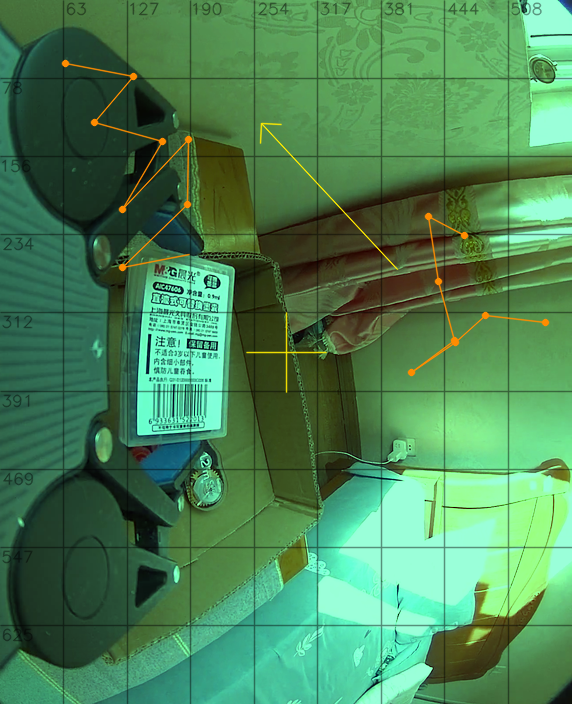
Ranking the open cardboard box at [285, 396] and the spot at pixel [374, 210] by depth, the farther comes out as the spot at pixel [374, 210].
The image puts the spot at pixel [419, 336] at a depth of 119 cm.
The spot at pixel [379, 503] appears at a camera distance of 101 cm.
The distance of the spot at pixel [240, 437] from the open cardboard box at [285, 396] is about 6 cm.
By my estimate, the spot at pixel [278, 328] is 28 cm from the camera.
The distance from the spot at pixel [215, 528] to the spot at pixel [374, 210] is 68 cm.
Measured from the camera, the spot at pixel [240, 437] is 31 cm away.
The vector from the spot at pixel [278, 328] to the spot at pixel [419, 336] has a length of 107 cm.
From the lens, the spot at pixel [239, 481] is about 30 cm away.
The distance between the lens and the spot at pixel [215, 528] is 27 cm.
